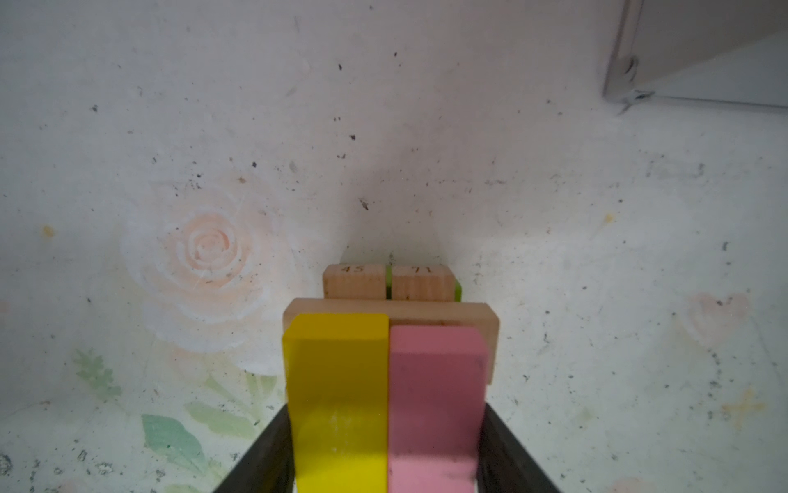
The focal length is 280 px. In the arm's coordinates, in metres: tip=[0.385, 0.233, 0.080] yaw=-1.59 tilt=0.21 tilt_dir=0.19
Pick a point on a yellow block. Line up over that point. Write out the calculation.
Yellow block: at (336, 384)
Where the gripper would land: (383, 418)
Gap right in the picture ≈ -0.013 m
Gap up in the picture ≈ 0.019 m
Picture right, in the arm's axes = (cos(yaw), sin(yaw)) = (cos(-1.59), sin(-1.59)) = (-0.019, -1.000)
Picture up, in the arm's axes = (-sin(yaw), cos(yaw)) = (1.000, -0.019)
Move = gap right × picture right + gap up × picture up = -0.013 × (-0.019, -1.000) + 0.019 × (1.000, -0.019) = (0.019, 0.013) m
New position = tip + move = (0.385, 0.233) + (0.019, 0.013) = (0.404, 0.246) m
Length of the move = √(0.019² + 0.013²) = 0.023 m
Already lined up (within 0.02 m)? 0.023 ≥ 0.02, so no
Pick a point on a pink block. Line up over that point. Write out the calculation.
Pink block: at (435, 384)
Where the gripper would land: (383, 418)
Gap right in the picture ≈ 0.016 m
Gap up in the picture ≈ 0.019 m
Picture right, in the arm's axes = (cos(yaw), sin(yaw)) = (cos(-1.59), sin(-1.59)) = (-0.019, -1.000)
Picture up, in the arm's axes = (-sin(yaw), cos(yaw)) = (1.000, -0.019)
Move = gap right × picture right + gap up × picture up = 0.016 × (-0.019, -1.000) + 0.019 × (1.000, -0.019) = (0.019, -0.016) m
New position = tip + move = (0.385, 0.233) + (0.019, -0.016) = (0.404, 0.217) m
Length of the move = √(0.019² + (-0.016)²) = 0.025 m
Already lined up (within 0.02 m)? 0.025 ≥ 0.02, so no
